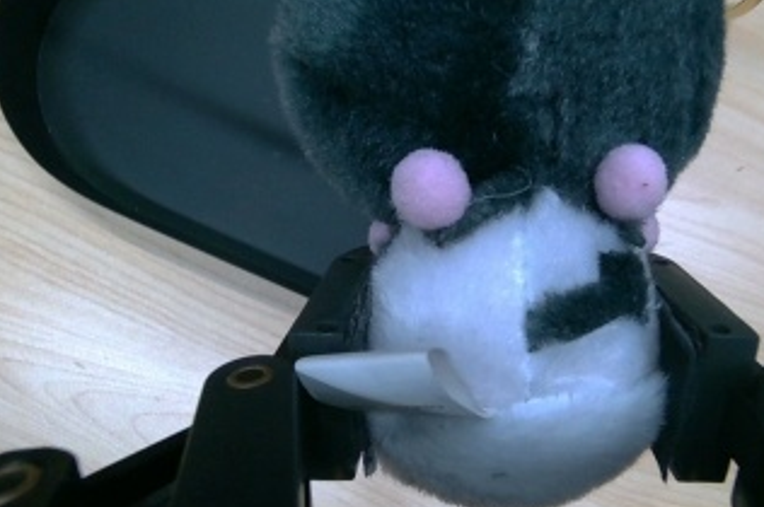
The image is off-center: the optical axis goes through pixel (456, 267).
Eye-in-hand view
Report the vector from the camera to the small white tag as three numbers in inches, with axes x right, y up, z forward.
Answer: (-0.5, -0.6, 2.8)
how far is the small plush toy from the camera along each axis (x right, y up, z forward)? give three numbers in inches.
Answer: (0.2, 0.9, 2.8)
